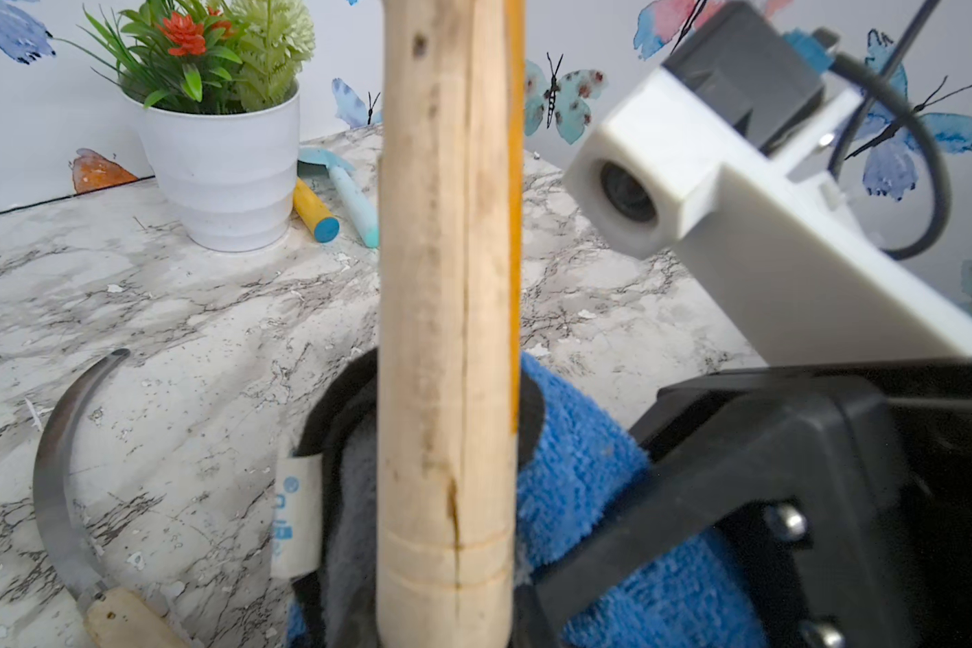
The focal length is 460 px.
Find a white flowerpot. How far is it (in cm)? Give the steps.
Pixel: (220, 159)
Edge pixels: (159, 183), (295, 166)
Size in the image = √((295 - 159)² + (183 - 166)²) = 137 px
Actual size ≈ 10.4 cm
Depth = focal length · actual size / size in the image = 460 · 10.4 / 137 = 34.9 cm
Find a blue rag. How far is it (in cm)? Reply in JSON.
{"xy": [682, 608], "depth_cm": 9.1}
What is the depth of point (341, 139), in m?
0.575
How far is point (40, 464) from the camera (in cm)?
24.7
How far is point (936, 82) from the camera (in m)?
0.391
